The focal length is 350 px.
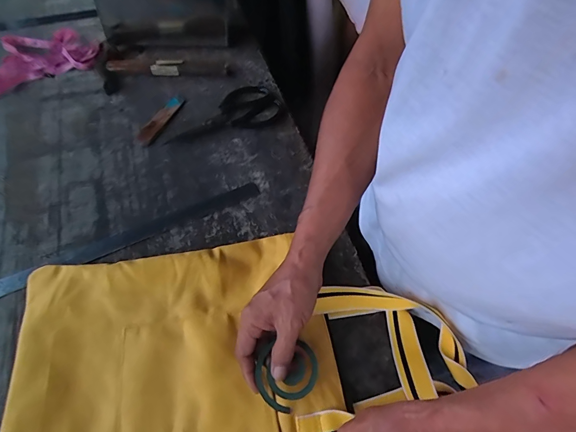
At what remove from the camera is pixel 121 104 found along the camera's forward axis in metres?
0.634

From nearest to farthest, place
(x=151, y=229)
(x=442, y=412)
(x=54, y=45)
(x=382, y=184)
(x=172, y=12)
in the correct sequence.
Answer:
(x=442, y=412) < (x=382, y=184) < (x=151, y=229) < (x=54, y=45) < (x=172, y=12)

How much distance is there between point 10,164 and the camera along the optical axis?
21.10 inches

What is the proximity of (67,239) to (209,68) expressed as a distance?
42.1 cm

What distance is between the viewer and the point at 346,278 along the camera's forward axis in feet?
1.556

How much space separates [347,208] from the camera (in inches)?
15.41

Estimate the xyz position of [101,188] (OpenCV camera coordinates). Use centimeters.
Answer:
(-28.6, -4.2, 53.3)

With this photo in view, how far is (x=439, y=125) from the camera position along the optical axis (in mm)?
256

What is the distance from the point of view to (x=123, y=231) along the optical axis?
498mm

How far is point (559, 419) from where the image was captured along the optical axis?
0.248 meters

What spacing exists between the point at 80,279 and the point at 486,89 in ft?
1.504

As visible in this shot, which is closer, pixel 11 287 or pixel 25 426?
pixel 25 426

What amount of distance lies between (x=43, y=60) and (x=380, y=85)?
0.673 meters

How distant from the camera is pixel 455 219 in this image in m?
0.265

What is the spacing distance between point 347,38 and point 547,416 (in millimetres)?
1693

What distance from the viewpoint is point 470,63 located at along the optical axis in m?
0.222

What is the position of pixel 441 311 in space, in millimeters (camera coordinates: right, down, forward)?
(192, 120, 437)

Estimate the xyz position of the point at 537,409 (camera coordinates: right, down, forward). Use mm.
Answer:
(183, 143, 256)

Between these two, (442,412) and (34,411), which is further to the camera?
(34,411)

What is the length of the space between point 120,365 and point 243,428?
0.154 meters

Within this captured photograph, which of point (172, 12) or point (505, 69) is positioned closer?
point (505, 69)

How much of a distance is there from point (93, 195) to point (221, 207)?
19.3 centimetres

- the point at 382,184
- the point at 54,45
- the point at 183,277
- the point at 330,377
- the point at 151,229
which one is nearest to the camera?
the point at 382,184
